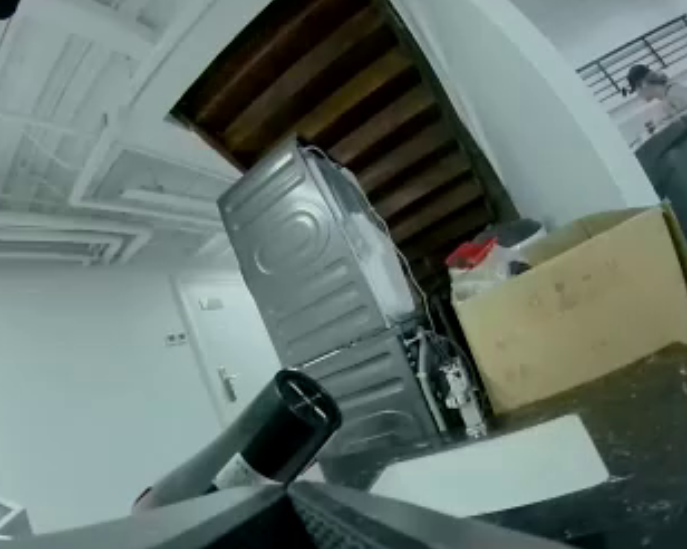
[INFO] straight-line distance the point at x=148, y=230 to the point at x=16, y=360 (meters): 1.4
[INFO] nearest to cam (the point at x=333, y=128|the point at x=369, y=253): point at x=369, y=253
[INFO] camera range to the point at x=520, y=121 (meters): 1.4
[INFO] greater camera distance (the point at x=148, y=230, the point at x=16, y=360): point at x=148, y=230
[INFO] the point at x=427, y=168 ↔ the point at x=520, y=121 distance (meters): 1.1
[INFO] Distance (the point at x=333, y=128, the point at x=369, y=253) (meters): 1.2
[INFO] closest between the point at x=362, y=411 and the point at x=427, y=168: point at x=362, y=411
